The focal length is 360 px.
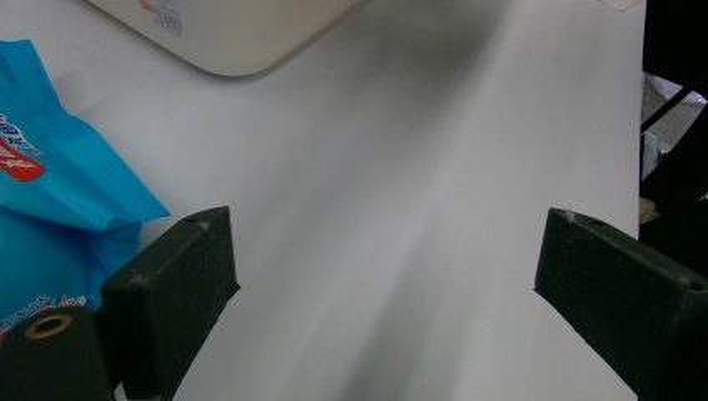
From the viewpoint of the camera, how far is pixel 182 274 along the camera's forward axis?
0.071m

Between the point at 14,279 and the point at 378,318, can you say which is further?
the point at 378,318

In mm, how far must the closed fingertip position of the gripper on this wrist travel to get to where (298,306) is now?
60

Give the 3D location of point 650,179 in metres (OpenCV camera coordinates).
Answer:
(0.402, -0.029, 0.488)

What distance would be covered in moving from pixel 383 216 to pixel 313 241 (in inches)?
1.47

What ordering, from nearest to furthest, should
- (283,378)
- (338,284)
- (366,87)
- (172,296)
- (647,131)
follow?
1. (172,296)
2. (283,378)
3. (338,284)
4. (366,87)
5. (647,131)

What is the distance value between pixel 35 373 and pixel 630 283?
93 millimetres

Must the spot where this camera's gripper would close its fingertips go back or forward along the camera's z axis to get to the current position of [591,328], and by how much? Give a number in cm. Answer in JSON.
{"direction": "back", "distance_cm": 4.3}

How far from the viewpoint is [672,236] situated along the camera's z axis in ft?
1.058

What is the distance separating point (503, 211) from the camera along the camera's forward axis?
7.63 inches

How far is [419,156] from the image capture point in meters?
0.204

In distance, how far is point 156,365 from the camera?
0.063 meters

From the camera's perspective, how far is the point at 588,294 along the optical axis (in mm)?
71

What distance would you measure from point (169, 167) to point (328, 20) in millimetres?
137

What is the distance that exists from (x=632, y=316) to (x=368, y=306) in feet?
0.342

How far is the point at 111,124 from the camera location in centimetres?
17.8

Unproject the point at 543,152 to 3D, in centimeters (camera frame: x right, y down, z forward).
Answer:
(11.7, -3.0, 22.3)

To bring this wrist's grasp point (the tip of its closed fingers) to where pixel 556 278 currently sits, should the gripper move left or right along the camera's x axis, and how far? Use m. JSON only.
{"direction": "right", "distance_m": 0.035}

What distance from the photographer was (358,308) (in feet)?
0.502

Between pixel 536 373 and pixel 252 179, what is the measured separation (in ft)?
0.502

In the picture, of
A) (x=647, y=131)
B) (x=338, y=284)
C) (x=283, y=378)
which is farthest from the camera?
(x=647, y=131)

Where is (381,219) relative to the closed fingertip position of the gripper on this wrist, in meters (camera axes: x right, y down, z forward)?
(0.004, 0.002, 0.064)

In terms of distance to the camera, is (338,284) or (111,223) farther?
(338,284)

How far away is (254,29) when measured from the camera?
6.93 inches

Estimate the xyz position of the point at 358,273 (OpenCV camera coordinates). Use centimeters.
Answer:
(0.2, 3.2, 16.1)

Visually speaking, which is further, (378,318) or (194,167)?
(194,167)

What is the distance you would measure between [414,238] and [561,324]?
77 millimetres
